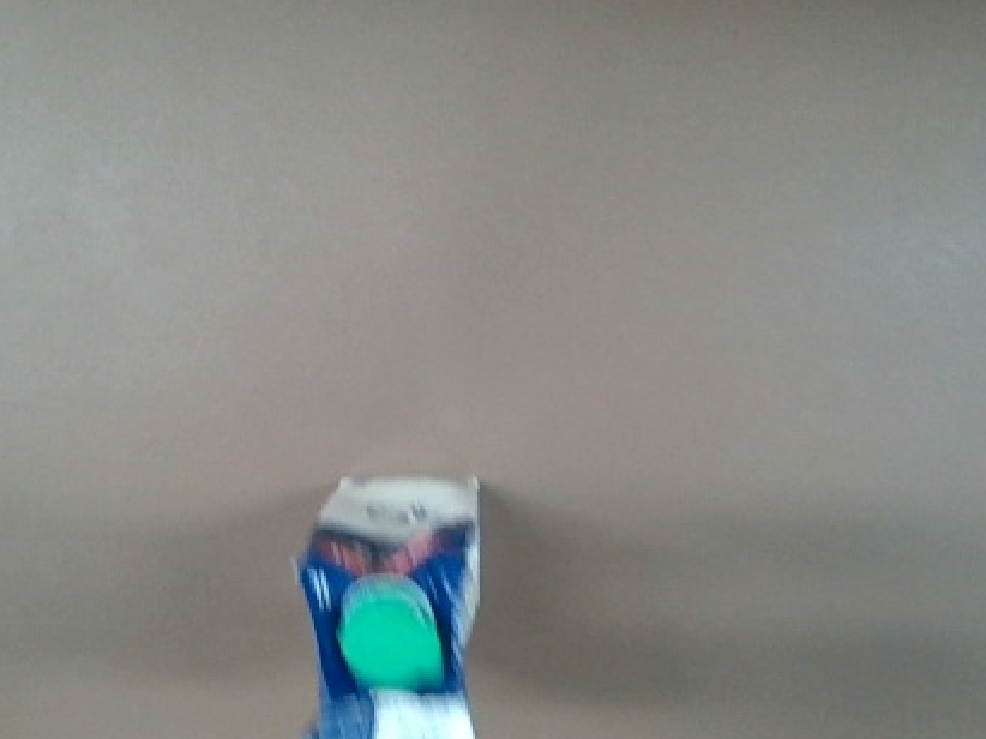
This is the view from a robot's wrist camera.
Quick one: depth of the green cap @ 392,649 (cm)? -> 30.6 centimeters.
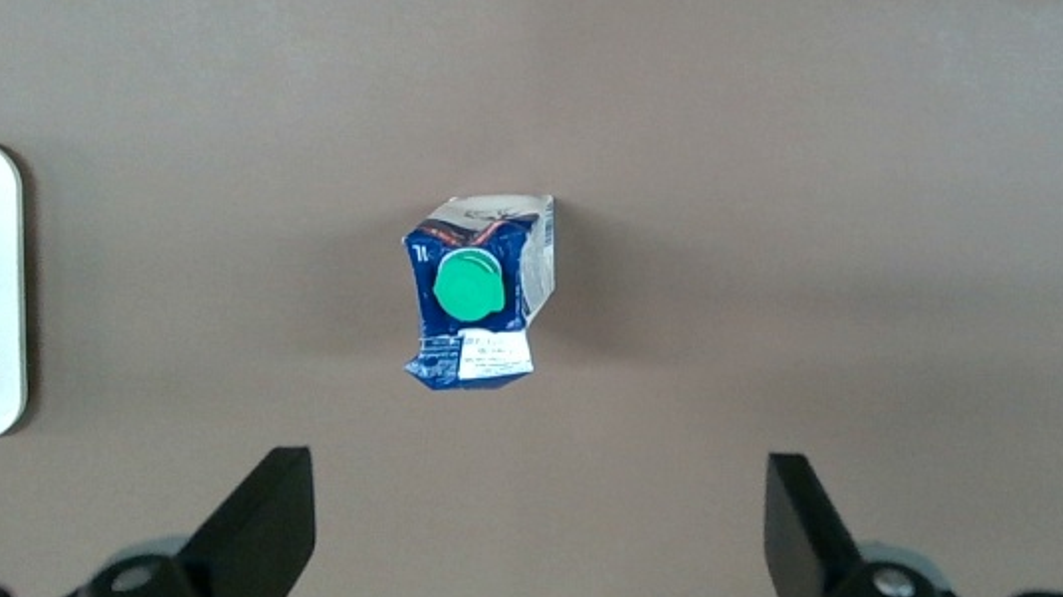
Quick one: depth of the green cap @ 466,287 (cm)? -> 36.2 centimeters.
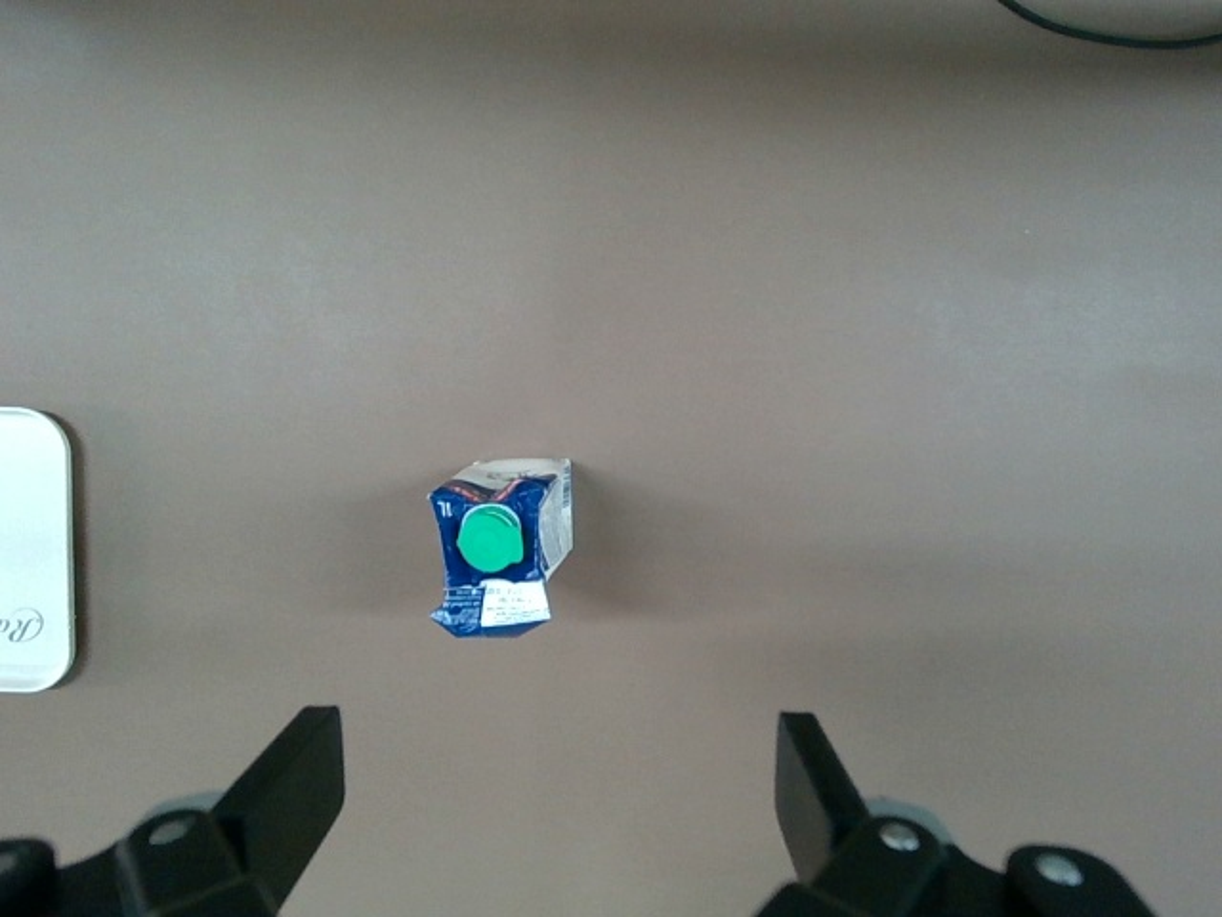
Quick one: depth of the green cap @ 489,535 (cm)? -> 37.0 centimeters.
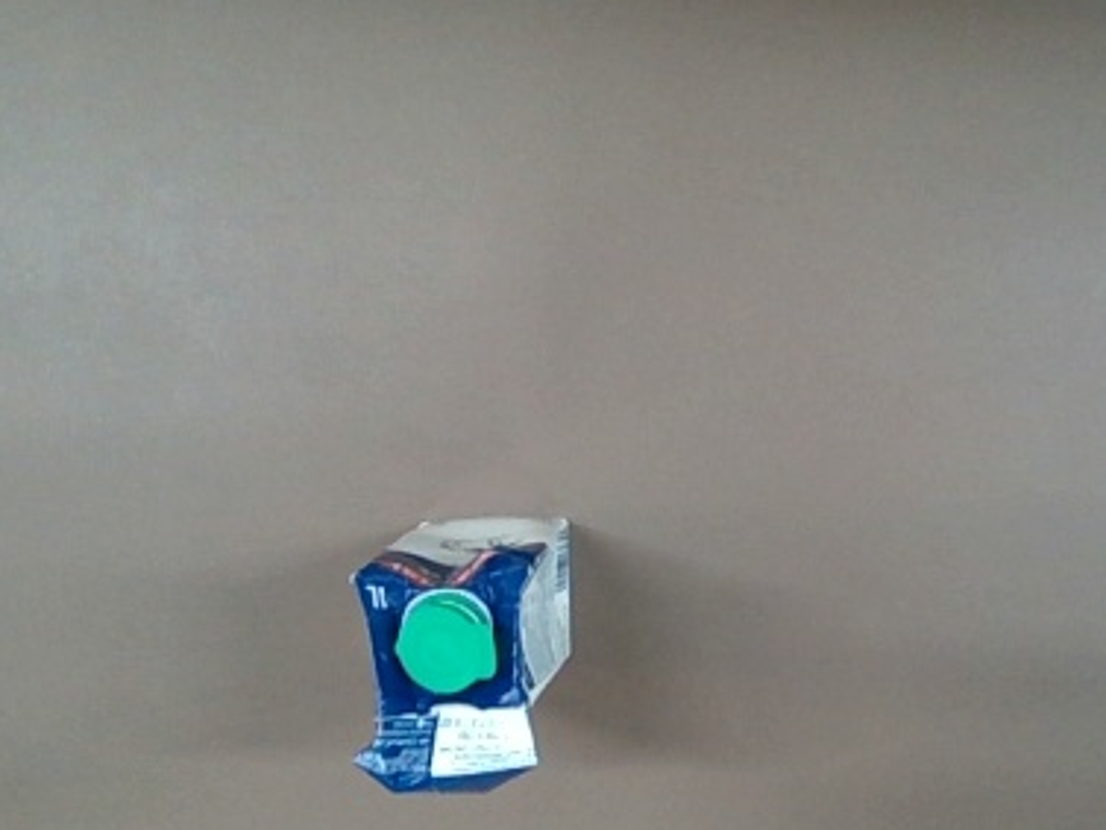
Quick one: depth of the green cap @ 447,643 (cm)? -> 37.4 centimeters.
